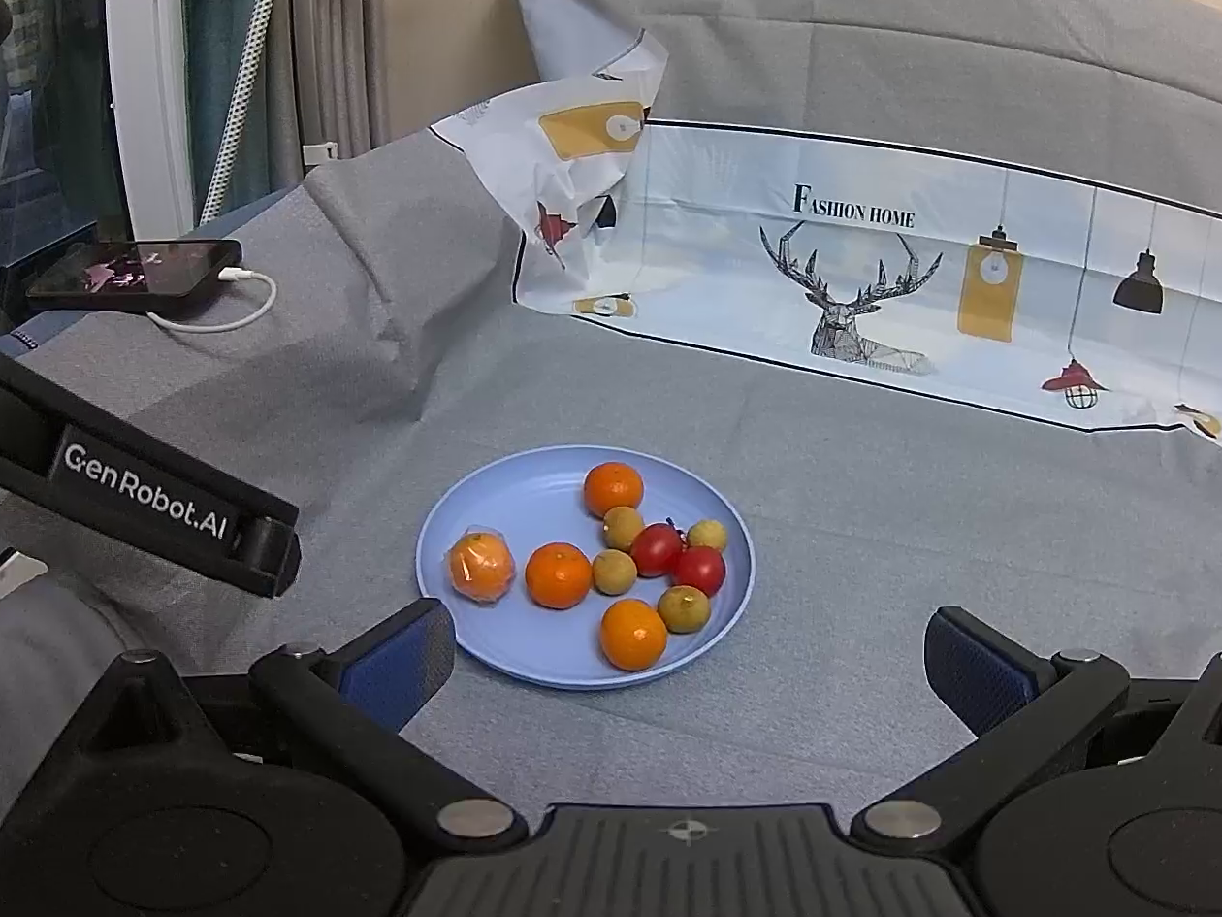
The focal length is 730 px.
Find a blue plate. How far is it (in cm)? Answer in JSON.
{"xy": [528, 498], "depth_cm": 46.1}
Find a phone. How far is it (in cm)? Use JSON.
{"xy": [172, 278], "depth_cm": 34.2}
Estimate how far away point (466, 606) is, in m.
0.384
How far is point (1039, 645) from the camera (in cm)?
39.2
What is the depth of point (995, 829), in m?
0.053
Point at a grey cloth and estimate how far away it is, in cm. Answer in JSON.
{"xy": [393, 371], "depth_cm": 48.4}
